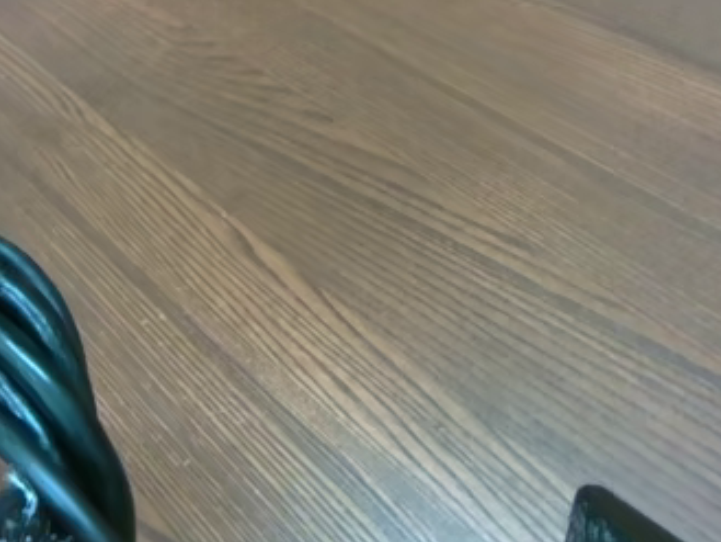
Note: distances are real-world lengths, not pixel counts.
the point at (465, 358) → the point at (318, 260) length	5 inches.
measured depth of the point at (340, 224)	19 inches.
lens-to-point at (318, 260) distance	19 inches.
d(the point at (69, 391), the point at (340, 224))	16 inches.
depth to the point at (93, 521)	3 inches.
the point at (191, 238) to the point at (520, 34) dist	13 inches.
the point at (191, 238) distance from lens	19 inches.
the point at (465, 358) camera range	17 inches.
